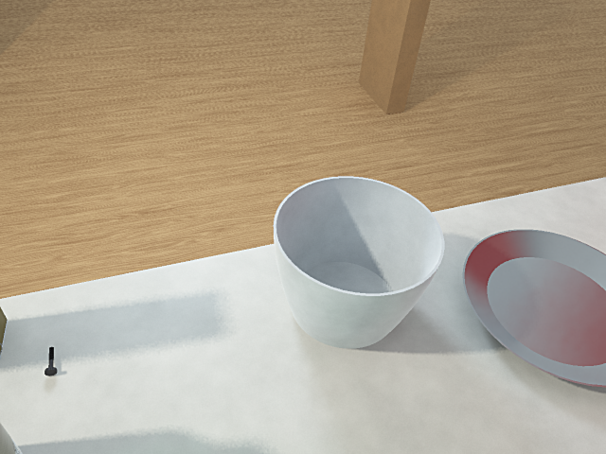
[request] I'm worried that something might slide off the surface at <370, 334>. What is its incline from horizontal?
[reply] Approximately 76 degrees.
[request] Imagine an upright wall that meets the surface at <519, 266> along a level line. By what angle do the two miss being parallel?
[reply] Approximately 90 degrees.
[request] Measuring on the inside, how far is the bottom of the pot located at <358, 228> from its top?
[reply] Approximately 10.0 centimeters.
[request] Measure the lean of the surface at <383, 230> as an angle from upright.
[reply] Approximately 12 degrees.
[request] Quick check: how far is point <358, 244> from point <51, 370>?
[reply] Approximately 30.9 centimeters.
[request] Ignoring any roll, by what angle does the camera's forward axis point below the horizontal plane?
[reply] Approximately 43 degrees.
